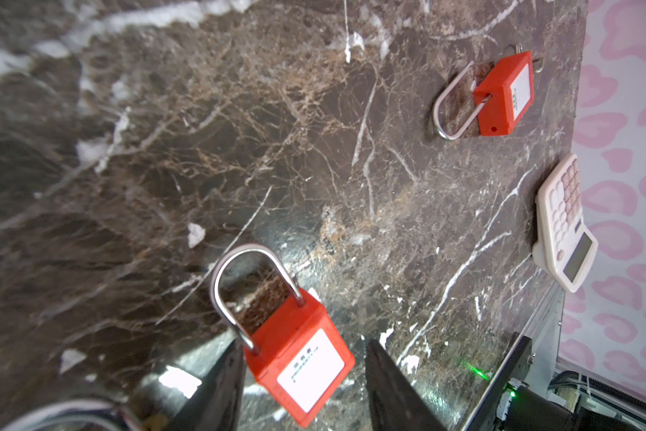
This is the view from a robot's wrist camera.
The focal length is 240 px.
Does a push to the left in the image carry the red padlock away from or toward the white calculator? -> Away from.
For someone standing opposite the camera and facing it, is the white calculator to their left or right of the red padlock? -> Left.
Would the red padlock need a longer hook than the white calculator to pull it in to the camera? -> No.
Would the red padlock need a longer hook than the white calculator to pull it in to the camera? -> No.
